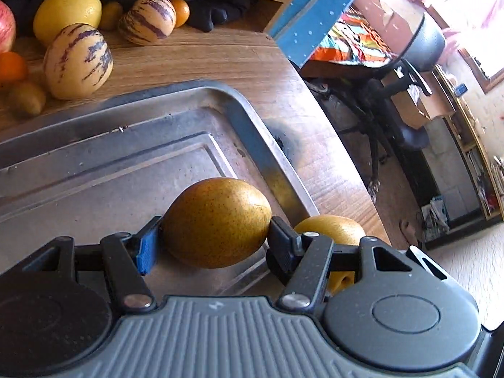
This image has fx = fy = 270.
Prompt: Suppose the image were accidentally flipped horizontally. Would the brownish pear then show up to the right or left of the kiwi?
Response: left

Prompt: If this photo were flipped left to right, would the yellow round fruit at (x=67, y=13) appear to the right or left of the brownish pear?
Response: right

